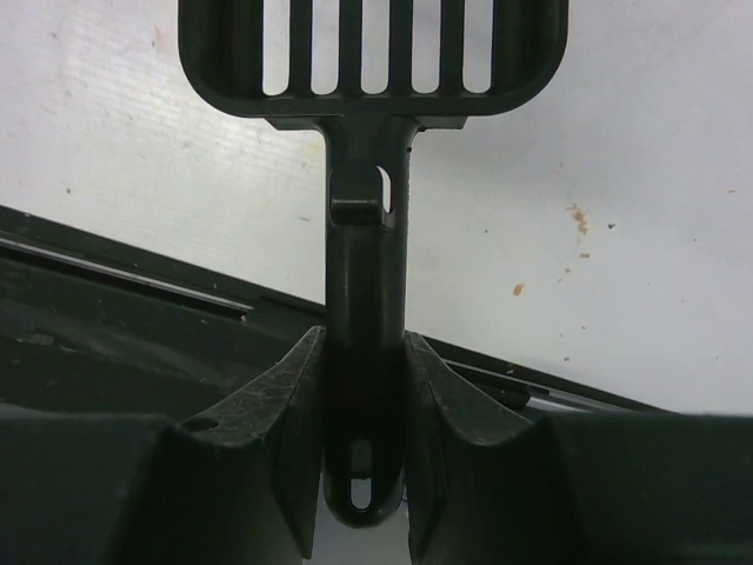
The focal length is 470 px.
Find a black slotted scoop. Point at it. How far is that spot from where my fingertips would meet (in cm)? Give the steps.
Where the fingertips would meet: at (364, 339), depth ≈ 14.9 cm
Black slotted scoop: at (370, 130), depth ≈ 11.8 cm
Ahead = object depth - fingertip depth = 11.8 - 14.9 = -3.1 cm
Right of the fingertips ≈ 0.2 cm
Down from the fingertips ≈ -5.7 cm
Total distance = √(ahead² + right² + down²) = √((-3.1)² + 0.2² + (-5.7)²) = 6.5 cm
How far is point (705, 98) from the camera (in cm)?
26.0
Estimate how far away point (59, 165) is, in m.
0.265
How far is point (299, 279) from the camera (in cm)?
31.0
